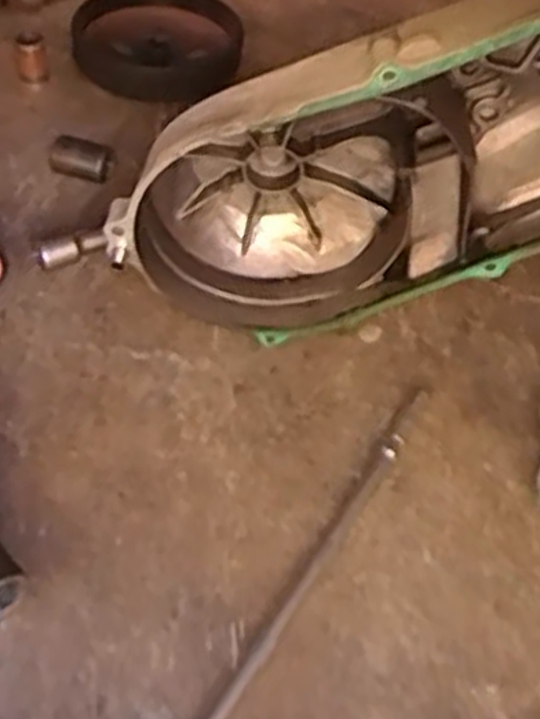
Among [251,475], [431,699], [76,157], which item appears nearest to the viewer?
[431,699]

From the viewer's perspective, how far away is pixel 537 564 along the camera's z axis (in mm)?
492

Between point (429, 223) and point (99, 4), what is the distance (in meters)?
0.392

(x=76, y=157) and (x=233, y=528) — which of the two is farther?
(x=76, y=157)

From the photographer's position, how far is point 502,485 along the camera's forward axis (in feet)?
1.696

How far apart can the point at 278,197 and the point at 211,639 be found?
0.255 m

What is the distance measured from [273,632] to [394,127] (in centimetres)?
26.7

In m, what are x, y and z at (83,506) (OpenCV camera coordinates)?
(-0.097, 0.074, 0.491)

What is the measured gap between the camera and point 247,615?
0.462 meters

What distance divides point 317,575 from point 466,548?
8.0 centimetres

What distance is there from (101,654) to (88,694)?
1.7cm

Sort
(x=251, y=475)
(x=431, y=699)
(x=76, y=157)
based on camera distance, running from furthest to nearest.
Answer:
(x=76, y=157) → (x=251, y=475) → (x=431, y=699)

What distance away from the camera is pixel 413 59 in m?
0.401

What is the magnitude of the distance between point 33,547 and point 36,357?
0.390 feet

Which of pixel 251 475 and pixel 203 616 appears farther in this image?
pixel 251 475

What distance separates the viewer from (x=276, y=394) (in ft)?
1.781

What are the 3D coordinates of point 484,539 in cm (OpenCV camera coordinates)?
(11.0, 9.0, 49.8)

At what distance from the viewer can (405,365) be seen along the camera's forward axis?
0.566m

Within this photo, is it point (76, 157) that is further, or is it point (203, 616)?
point (76, 157)

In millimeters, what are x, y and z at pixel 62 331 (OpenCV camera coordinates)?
(-126, -19, 557)

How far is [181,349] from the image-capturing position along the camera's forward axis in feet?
1.835

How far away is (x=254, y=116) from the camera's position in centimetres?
43.1

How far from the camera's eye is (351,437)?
0.527m
